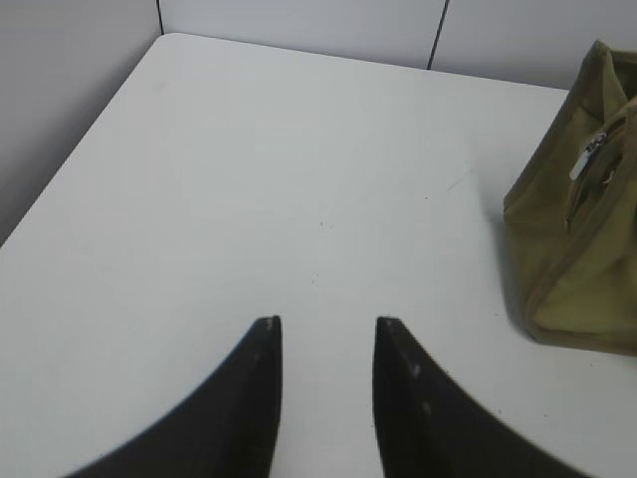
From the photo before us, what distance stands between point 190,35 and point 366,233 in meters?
0.430

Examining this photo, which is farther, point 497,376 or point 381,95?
point 381,95

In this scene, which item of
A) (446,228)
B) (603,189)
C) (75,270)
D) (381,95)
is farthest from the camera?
(381,95)

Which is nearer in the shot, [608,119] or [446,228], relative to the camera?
[608,119]

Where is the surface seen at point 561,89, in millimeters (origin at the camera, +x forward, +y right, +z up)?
(755, 372, 204)

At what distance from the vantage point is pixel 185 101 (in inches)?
23.21

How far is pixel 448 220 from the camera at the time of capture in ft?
1.622

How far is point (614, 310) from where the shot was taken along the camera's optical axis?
0.385m

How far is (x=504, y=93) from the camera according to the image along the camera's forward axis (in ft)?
2.216

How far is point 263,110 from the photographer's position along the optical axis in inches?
23.37

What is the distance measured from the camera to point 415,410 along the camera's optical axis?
7.8cm

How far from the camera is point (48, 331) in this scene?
0.367m

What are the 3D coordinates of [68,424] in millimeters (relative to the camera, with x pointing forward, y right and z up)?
(325, -164, -133)

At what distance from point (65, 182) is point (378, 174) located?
0.315 meters

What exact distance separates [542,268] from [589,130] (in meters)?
0.111

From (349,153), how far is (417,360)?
471mm

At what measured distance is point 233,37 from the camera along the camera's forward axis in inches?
28.21
